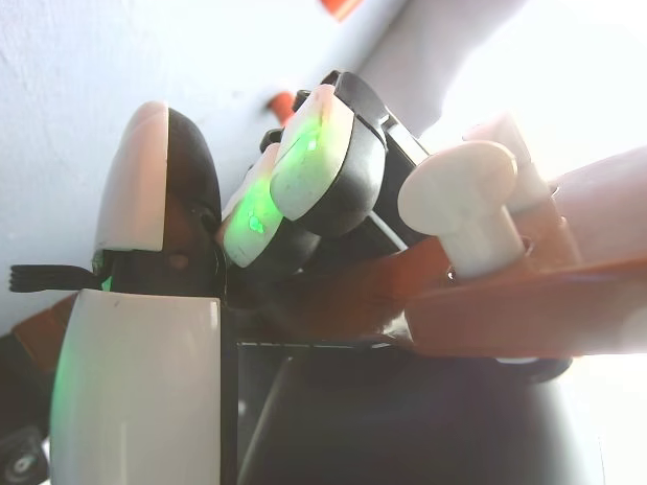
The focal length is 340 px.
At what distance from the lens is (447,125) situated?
368mm

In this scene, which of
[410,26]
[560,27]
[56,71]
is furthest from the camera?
[410,26]

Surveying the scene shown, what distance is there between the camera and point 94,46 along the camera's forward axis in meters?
0.219

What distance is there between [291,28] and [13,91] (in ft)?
0.662

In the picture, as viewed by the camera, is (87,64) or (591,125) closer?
(87,64)

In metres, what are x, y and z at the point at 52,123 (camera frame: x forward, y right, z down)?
(0.252, -0.195, -0.085)

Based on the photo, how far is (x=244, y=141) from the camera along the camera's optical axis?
412mm

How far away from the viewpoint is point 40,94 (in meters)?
0.227

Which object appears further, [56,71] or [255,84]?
[255,84]

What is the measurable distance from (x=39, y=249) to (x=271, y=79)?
31.0 cm

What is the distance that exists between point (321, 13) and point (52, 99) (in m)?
0.214

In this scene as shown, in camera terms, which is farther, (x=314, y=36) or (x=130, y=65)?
(x=314, y=36)

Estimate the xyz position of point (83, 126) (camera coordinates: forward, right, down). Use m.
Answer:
(0.270, -0.184, -0.089)

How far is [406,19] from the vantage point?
34.7 cm

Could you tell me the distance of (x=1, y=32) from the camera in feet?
0.604

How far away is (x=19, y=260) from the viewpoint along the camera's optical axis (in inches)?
14.84

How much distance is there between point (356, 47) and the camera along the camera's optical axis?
0.364 metres

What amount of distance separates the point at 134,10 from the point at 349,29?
197mm

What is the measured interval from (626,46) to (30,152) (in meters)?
0.475

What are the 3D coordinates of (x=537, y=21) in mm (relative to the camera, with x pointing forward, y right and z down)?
(282, 183, -190)

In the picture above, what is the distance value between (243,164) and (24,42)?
27.5cm

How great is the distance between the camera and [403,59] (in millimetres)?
364

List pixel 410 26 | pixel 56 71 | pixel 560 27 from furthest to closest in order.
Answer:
pixel 410 26
pixel 560 27
pixel 56 71
